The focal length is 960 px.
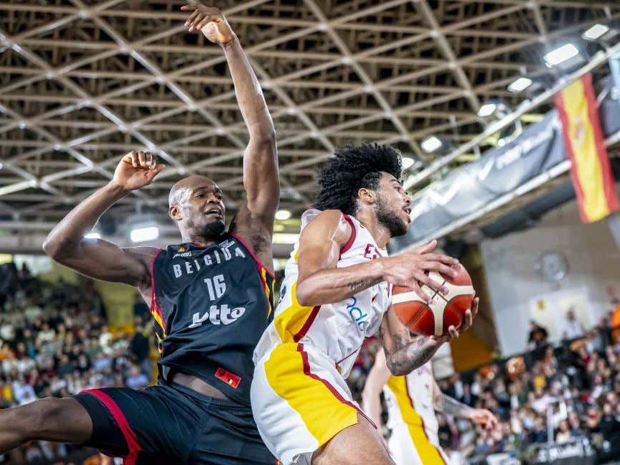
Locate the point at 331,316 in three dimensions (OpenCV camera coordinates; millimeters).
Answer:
(91, 346, 3968)

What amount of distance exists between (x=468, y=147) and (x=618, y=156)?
16.0ft

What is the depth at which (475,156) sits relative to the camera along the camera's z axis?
75.0 ft

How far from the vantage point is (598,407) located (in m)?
15.3

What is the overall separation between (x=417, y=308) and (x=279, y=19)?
606 inches

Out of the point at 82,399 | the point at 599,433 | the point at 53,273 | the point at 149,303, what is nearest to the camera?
the point at 82,399

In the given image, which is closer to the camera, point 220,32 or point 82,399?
point 82,399

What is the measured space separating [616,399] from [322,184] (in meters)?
11.5

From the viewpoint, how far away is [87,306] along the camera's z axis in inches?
1219

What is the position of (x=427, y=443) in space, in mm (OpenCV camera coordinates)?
(866, 1555, 7060)

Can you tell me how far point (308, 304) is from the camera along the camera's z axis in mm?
3623

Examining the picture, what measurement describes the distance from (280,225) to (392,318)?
2745 centimetres

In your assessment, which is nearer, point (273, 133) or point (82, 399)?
point (82, 399)

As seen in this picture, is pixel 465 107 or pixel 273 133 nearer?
pixel 273 133

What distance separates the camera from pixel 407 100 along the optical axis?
1005 inches

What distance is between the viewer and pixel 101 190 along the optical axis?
181 inches

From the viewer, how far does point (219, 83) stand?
2273cm

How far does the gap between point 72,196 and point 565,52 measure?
16328 millimetres

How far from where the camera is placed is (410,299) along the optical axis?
4527 millimetres

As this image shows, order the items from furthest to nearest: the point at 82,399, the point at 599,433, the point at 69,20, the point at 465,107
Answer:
the point at 465,107, the point at 69,20, the point at 599,433, the point at 82,399

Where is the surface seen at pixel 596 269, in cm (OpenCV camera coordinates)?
(722, 93, 2396)

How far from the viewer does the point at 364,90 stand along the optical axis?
21754 millimetres

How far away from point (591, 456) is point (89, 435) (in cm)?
1104
